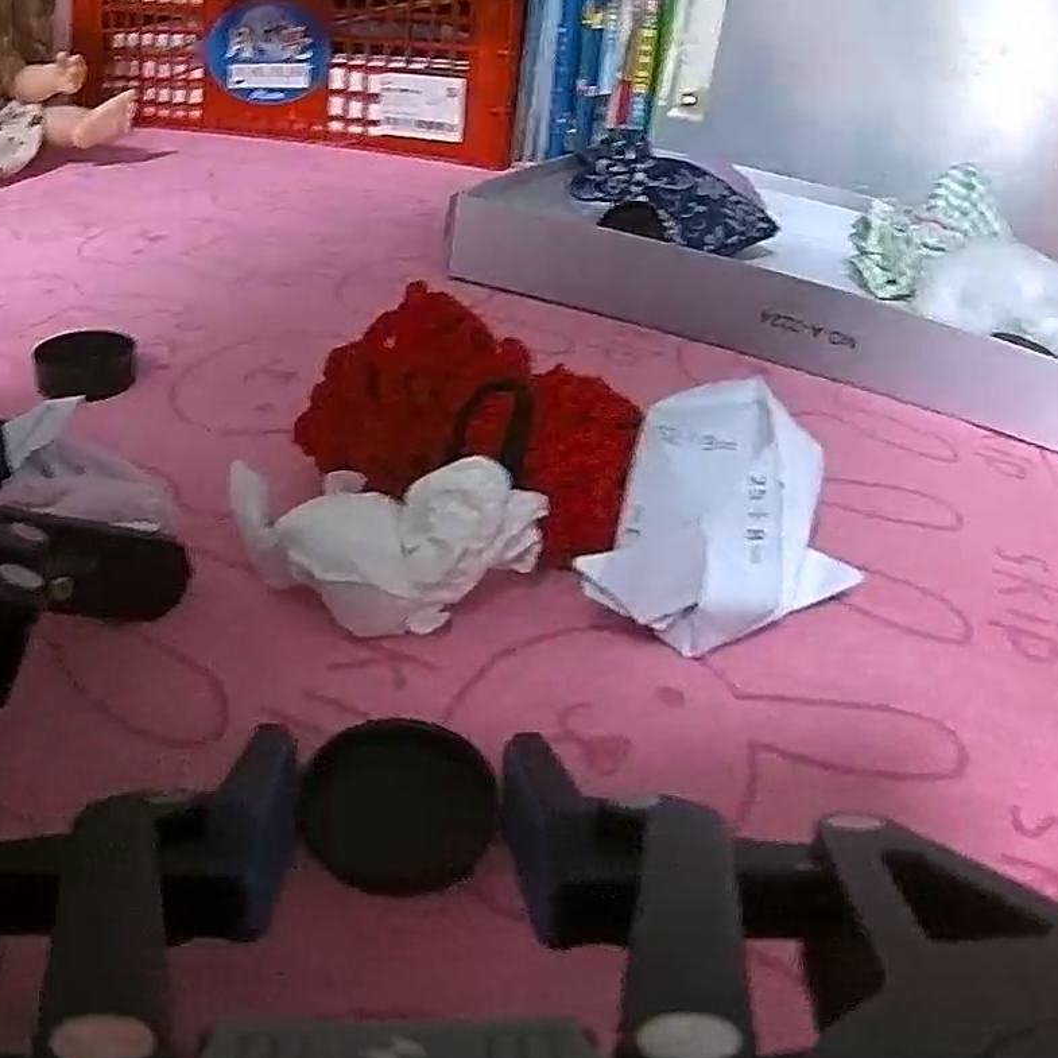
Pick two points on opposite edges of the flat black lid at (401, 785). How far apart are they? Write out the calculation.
Real span ≈ 2.7 cm
Edges: (388, 896), (410, 720)
Span in the image = √((410 − 388)² + (896 − 720)²) = 177 px
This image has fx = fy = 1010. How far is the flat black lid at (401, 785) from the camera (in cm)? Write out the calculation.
Distance from the camera = focal length × real span ÷ span in the image = 1010 × 2.7 ÷ 177 = 15.4 cm
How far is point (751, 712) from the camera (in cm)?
19.4
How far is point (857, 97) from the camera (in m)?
0.514
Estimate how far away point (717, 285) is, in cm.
35.4
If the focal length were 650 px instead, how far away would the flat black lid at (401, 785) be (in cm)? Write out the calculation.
Distance from the camera = focal length × real span ÷ span in the image = 650 × 2.7 ÷ 177 = 9.9 cm
